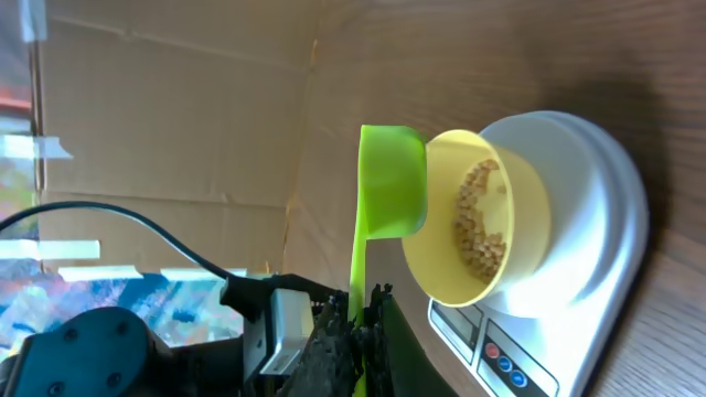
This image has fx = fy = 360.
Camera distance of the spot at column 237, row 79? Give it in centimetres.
88.8 centimetres.
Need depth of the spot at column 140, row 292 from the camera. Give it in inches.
38.8 inches.
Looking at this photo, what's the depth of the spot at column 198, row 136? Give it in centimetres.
90.1 centimetres.
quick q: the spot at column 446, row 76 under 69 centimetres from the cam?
Yes.
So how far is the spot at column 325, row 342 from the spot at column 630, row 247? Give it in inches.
7.9 inches.
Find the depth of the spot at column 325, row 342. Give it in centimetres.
7.3 centimetres.
